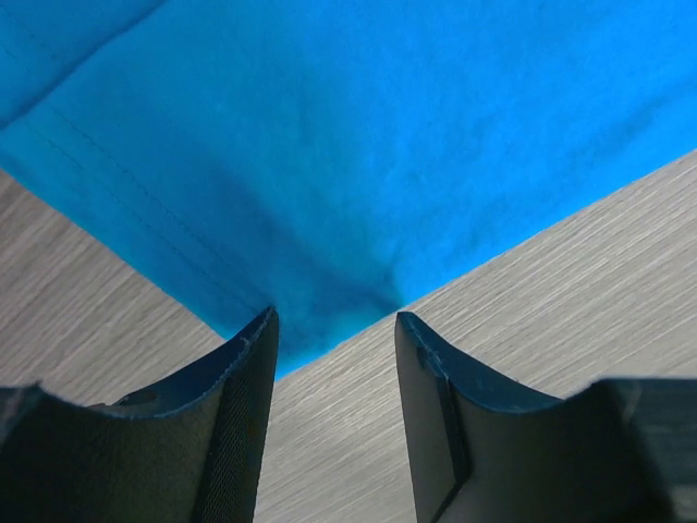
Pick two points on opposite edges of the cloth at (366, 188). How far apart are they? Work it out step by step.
True size ≈ 18.5 cm
Edges: (27, 188), (619, 188)
Size in the image = 619 - 27 = 592 px
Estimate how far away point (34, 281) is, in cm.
13.3
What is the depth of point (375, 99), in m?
0.115
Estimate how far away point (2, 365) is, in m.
0.148
